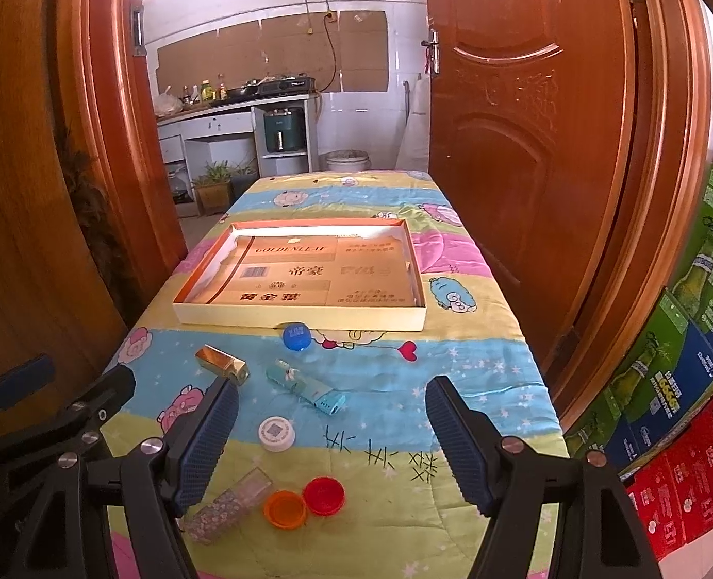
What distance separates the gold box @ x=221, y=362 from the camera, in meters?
0.290
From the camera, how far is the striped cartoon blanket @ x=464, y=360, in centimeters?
31.4
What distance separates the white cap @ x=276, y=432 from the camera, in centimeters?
23.8
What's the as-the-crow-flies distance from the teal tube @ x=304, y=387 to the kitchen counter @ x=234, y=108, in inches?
73.3
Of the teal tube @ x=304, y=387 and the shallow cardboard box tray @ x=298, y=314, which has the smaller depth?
teal tube
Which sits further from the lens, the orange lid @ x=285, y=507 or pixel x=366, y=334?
pixel x=366, y=334
